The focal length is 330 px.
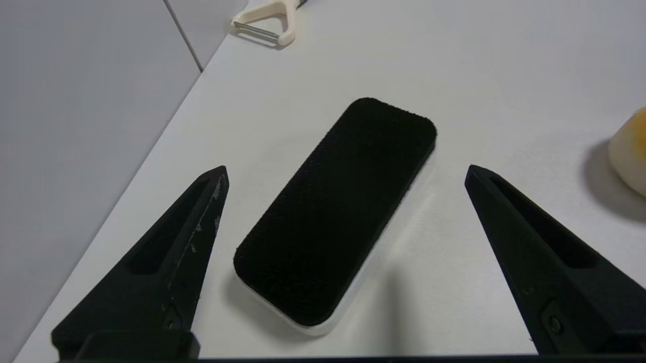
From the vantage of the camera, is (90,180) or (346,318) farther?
(90,180)

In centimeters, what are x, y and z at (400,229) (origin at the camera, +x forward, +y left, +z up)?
(18.2, -4.5, -2.8)

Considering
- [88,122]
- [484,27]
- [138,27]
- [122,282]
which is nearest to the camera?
[122,282]

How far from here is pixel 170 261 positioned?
7.7 centimetres

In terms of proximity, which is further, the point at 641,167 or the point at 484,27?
the point at 484,27

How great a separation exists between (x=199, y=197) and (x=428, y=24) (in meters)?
0.249

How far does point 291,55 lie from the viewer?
26.8cm

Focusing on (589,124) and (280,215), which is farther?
(589,124)

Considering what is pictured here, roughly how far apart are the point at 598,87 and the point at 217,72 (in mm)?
276

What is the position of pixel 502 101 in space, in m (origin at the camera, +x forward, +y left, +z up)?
(0.218, -0.124, 0.053)

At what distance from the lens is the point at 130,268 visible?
0.247ft

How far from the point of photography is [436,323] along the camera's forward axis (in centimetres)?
15.5

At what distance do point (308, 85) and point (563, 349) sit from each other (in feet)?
0.709

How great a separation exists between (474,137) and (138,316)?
0.203 metres

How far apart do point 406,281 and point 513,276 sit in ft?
0.265

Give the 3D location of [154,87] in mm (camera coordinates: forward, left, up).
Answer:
(226, 115, 64)

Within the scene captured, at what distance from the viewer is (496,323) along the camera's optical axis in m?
0.152

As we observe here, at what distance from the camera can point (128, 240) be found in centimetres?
19.8

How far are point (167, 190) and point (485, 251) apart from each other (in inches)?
7.66

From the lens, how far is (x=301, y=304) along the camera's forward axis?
0.136 metres

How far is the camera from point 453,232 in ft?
0.581

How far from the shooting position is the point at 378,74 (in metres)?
0.245

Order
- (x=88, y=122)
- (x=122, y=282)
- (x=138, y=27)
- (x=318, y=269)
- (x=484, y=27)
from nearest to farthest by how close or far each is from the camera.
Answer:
(x=122, y=282), (x=318, y=269), (x=88, y=122), (x=138, y=27), (x=484, y=27)
